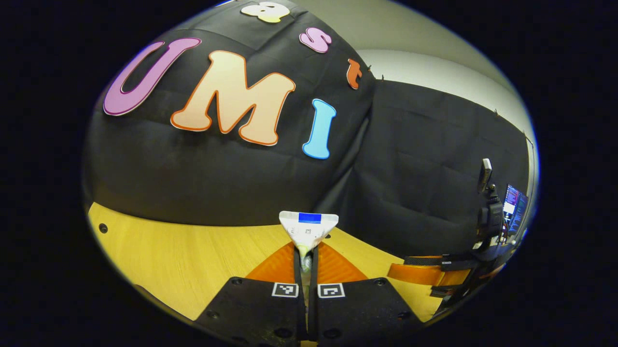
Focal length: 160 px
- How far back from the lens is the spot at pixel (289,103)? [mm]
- about 478 mm
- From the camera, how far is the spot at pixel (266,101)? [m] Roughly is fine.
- about 0.42 m
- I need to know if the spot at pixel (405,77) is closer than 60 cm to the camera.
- no
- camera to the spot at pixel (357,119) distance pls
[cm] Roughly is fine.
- about 74 cm
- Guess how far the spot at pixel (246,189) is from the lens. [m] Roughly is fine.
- about 0.48 m
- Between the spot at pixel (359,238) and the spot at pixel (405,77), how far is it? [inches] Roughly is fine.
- about 52 in
